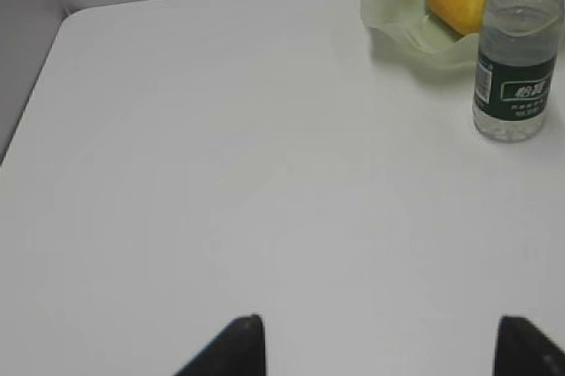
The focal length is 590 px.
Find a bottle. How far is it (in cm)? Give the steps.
Pixel: (522, 28)
Opposite edges: (482, 27), (558, 42)
Apparent span = √((558 − 482)² + (42 − 27)²) = 77 px
True span ≈ 5.4 cm
Depth = focal length × true span / apparent span = 590 × 5.4 / 77 = 41.4 cm
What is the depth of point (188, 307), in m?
0.41
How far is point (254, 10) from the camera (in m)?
0.65
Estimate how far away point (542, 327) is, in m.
0.38
